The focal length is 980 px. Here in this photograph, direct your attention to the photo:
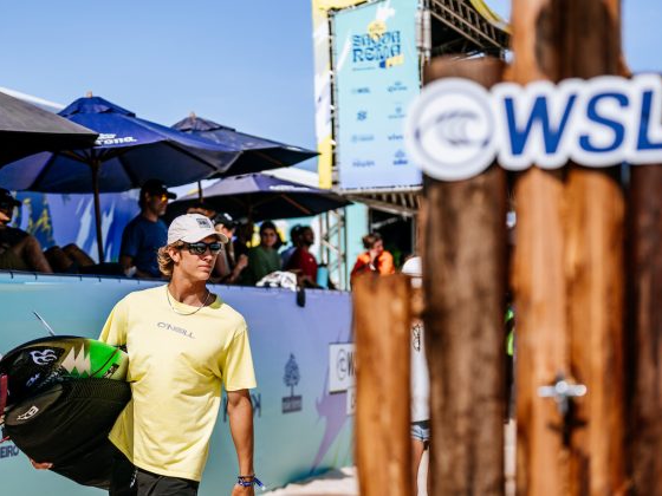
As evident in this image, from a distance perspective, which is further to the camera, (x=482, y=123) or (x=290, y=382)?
(x=290, y=382)

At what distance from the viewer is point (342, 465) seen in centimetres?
916

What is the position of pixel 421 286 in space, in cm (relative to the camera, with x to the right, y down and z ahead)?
(21, 9, 233)

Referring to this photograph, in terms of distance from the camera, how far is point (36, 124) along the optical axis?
19.8 feet

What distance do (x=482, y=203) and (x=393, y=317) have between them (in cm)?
35

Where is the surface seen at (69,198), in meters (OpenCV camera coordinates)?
(-2.56, -0.48, 9.60)

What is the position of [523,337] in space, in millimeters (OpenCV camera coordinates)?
(444, 206, 2269)

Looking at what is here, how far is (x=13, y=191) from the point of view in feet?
29.2

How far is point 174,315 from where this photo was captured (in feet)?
13.5

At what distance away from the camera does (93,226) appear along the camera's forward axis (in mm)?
9948

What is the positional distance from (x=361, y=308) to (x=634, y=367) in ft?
2.13

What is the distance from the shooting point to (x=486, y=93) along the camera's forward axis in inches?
90.4

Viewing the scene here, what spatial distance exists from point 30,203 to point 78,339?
17.7ft

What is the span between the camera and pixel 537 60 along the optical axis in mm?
2294

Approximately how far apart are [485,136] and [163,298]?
2.23m

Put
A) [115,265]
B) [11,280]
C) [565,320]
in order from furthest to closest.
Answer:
[115,265] → [11,280] → [565,320]

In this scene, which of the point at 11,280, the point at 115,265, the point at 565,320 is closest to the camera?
the point at 565,320

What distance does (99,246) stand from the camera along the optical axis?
316 inches

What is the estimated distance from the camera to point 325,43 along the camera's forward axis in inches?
741

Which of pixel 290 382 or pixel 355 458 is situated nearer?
pixel 355 458

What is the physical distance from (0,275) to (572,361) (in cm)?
357

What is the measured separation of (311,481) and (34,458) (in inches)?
179

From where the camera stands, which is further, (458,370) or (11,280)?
(11,280)
